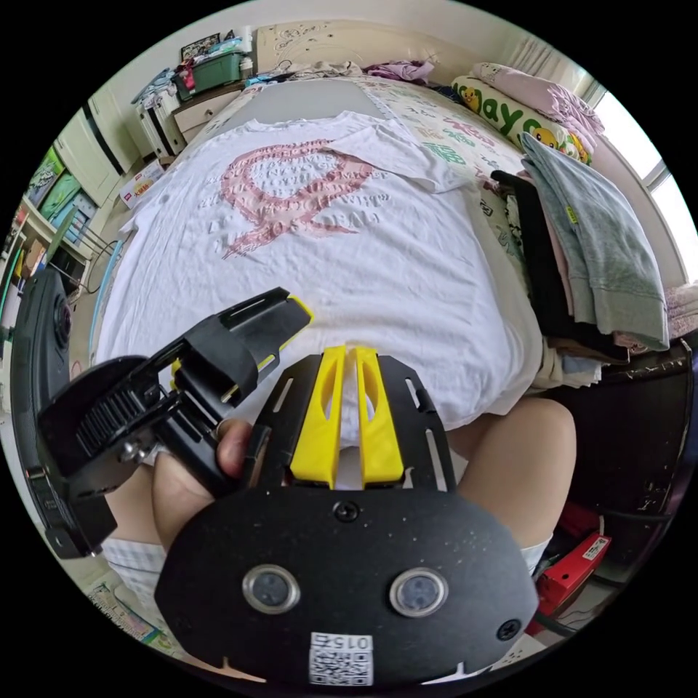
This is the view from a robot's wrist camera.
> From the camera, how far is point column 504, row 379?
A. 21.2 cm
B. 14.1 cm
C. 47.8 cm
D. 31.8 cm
A
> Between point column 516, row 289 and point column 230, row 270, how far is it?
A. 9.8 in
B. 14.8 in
B
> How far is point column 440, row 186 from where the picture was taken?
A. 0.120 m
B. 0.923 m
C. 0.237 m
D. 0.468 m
C
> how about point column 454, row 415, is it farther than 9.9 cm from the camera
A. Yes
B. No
A
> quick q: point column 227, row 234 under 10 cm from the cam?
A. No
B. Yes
A
